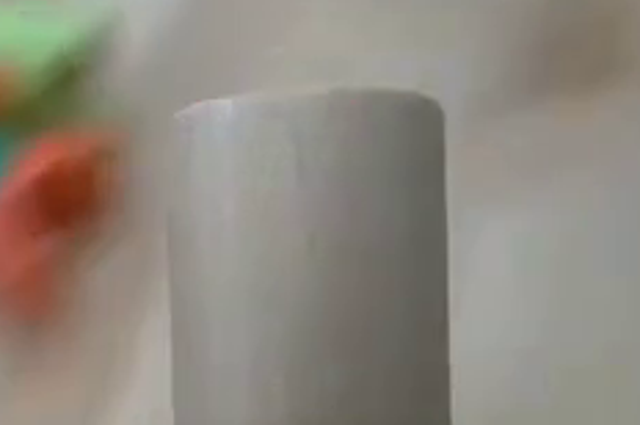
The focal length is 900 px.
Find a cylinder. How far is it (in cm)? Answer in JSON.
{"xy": [310, 175], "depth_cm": 8.3}
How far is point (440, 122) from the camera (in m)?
0.091
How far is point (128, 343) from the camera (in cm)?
30.7
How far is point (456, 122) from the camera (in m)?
0.340
